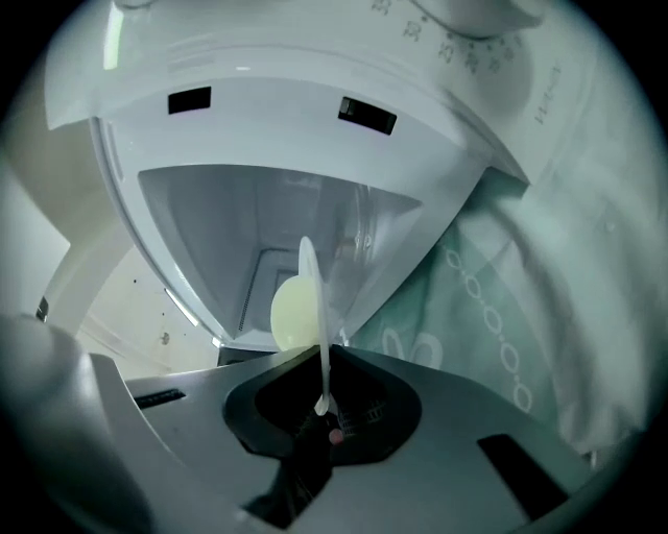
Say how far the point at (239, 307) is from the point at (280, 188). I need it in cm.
Roughly 24.4 cm.
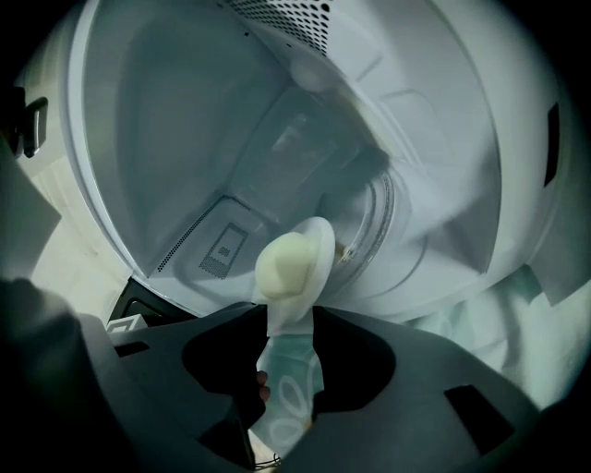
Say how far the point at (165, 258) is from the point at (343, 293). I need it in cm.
Roughly 25.3 cm.
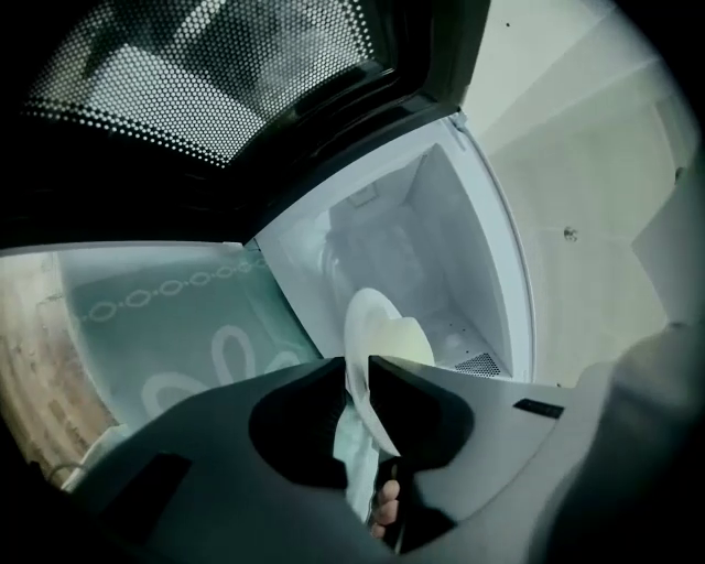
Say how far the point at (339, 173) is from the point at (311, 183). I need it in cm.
Roughly 2.6 cm.
